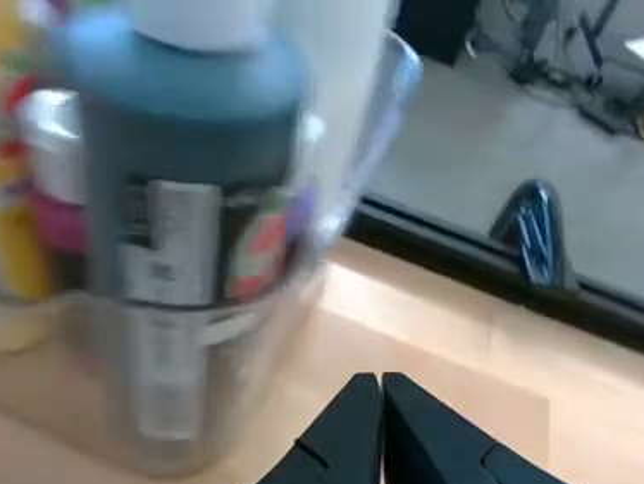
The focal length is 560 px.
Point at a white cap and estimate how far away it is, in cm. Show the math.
Location: (209, 35)
Edge pixels: (133, 25), (269, 25)
Size in pixels = 269 - 133 = 136 px
Real size ≈ 2.6 cm
Distance from the camera = focal length × real size / size in pixels = 560 × 2.6 / 136 = 10.7 cm
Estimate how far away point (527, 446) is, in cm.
23.5
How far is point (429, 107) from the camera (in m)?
2.138
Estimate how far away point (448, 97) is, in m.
2.217
